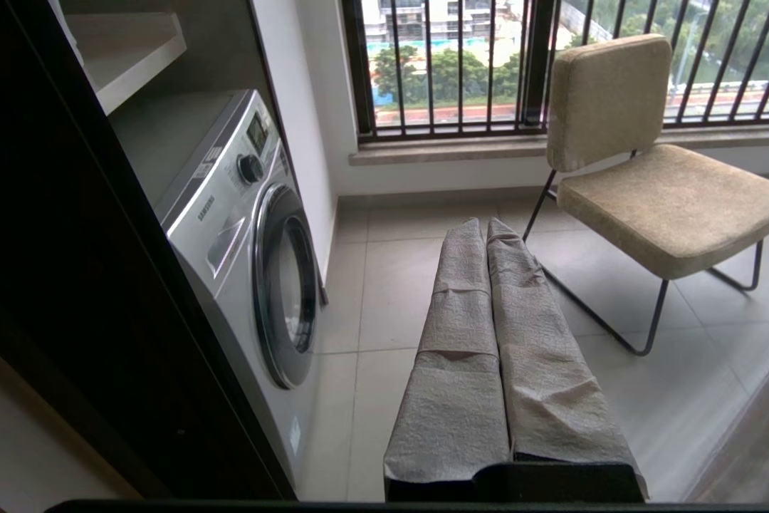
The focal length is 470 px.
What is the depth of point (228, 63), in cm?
111.0
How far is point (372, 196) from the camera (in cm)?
210.7
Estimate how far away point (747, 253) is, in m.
1.843
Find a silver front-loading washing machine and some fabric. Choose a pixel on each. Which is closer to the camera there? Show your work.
Silver front-loading washing machine: at (201, 143), depth ≈ 85.6 cm
Fabric: at (682, 209), depth ≈ 142.1 cm
Comparison: 85.6 < 142.1
Closer: silver front-loading washing machine
